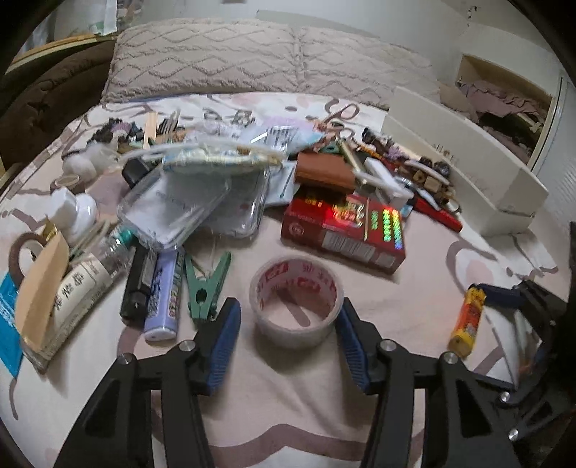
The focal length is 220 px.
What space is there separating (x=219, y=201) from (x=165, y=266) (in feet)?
0.182

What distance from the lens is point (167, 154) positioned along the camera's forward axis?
0.376ft

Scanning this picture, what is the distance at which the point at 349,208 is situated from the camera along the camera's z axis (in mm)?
157

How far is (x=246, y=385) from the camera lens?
0.091 metres

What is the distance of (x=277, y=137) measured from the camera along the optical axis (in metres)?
0.218

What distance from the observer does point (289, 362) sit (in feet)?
0.334

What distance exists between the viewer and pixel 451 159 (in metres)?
0.238

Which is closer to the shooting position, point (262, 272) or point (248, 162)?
point (262, 272)

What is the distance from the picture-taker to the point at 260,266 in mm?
140

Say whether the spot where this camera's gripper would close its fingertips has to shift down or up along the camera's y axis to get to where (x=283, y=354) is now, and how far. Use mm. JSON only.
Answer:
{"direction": "down", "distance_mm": 20}

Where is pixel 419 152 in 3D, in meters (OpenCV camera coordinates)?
(0.224, -0.159, 0.299)

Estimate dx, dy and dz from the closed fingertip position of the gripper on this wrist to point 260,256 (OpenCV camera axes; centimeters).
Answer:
(-1.6, -2.9, 1.4)

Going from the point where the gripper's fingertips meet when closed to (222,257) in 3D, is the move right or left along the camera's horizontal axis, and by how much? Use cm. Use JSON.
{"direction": "left", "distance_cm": 3.9}

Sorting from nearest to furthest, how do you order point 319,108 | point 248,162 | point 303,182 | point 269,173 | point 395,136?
point 248,162 → point 303,182 → point 269,173 → point 395,136 → point 319,108

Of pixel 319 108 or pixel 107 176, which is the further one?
pixel 319 108

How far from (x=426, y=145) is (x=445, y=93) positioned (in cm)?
104.3

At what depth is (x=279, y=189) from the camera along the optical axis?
169 mm

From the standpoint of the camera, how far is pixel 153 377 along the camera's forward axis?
6.1cm

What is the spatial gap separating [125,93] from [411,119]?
72.4 centimetres

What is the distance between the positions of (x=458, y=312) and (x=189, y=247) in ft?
0.674

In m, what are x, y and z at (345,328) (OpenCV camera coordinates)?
(0.027, 0.038, 0.095)

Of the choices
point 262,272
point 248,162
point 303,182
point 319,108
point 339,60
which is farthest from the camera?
point 339,60

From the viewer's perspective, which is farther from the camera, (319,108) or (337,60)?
(337,60)

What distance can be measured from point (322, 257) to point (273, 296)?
4.5 centimetres

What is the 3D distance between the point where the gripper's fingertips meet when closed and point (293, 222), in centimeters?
5.3

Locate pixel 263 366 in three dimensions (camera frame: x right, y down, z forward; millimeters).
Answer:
(-11, 59, 99)

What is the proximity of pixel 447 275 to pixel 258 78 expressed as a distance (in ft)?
2.183
